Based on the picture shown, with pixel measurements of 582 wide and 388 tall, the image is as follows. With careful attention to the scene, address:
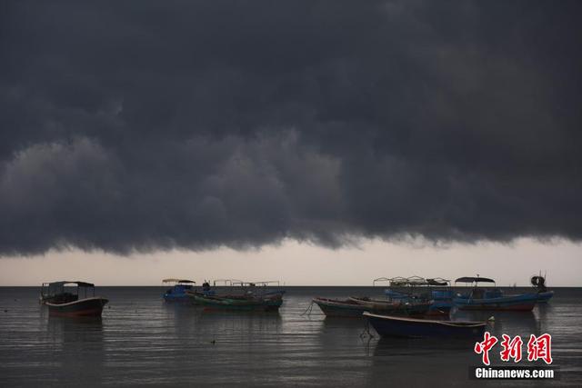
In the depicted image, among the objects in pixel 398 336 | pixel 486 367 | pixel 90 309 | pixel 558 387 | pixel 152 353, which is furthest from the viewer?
pixel 90 309

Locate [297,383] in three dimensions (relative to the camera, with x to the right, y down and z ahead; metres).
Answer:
(0.31, 8.67, 29.14)

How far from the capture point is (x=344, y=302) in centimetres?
7706

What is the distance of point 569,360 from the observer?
37.4 m

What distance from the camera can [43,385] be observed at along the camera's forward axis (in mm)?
28750

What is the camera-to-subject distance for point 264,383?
95.2 feet

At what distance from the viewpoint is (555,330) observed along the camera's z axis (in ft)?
207

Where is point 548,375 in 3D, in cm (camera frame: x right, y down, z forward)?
(1283, 905, 3162)

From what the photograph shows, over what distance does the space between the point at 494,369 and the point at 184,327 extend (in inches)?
1481

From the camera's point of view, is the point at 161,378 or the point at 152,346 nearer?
the point at 161,378

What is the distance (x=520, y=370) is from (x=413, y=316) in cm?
3658

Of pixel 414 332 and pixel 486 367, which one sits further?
pixel 414 332

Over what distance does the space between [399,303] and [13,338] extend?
38369 millimetres

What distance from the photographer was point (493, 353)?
40500mm

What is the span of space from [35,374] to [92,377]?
3403 millimetres

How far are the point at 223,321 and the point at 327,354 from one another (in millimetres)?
35399

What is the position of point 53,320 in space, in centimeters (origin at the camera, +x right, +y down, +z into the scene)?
(-2791, 1483, 7456)

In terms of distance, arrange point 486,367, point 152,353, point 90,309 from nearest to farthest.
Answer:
1. point 486,367
2. point 152,353
3. point 90,309

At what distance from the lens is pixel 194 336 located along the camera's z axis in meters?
53.1

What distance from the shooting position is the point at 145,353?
40719 millimetres

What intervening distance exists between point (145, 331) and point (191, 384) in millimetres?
32947

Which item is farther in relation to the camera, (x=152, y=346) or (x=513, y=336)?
(x=513, y=336)

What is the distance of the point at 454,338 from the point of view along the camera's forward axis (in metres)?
46.8
